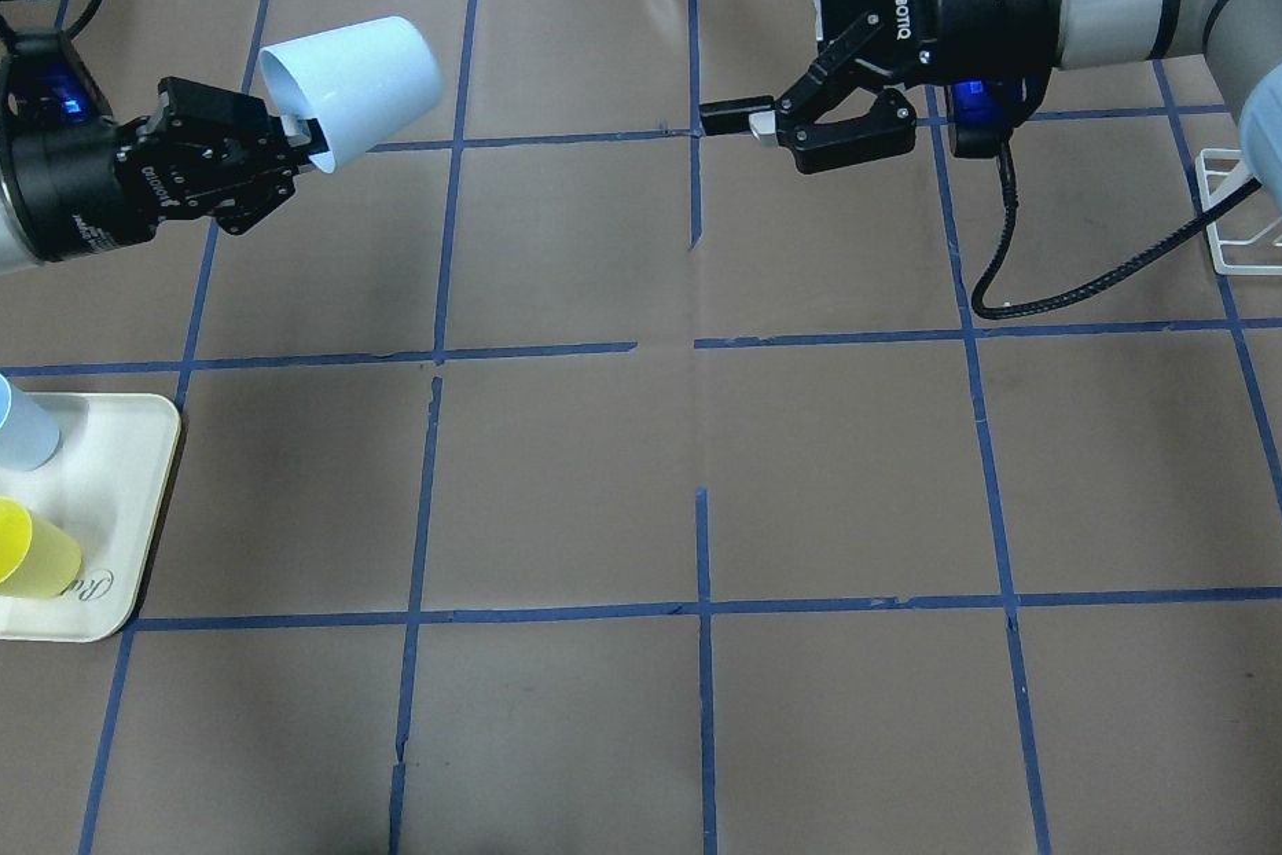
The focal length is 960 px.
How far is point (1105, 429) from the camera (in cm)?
83.0
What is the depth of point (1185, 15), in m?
0.428
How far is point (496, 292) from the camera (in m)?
0.916
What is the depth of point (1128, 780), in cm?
71.9
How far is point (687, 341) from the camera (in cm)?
88.6
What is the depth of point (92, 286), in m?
0.947
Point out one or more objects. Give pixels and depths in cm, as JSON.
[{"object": "white wire cup rack", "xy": [1245, 241], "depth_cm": 89.2}]
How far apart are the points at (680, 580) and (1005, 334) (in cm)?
36.7
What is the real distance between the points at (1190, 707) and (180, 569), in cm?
83.1
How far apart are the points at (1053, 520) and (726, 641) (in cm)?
29.1
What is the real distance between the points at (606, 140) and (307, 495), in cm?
45.0
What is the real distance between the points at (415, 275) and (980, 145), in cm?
58.5
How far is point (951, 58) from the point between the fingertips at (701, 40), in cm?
12.7
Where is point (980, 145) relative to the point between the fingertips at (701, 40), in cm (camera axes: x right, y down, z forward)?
15.3, 4.8, 2.7
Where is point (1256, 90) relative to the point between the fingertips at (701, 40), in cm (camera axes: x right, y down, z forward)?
21.4, 6.0, -12.3
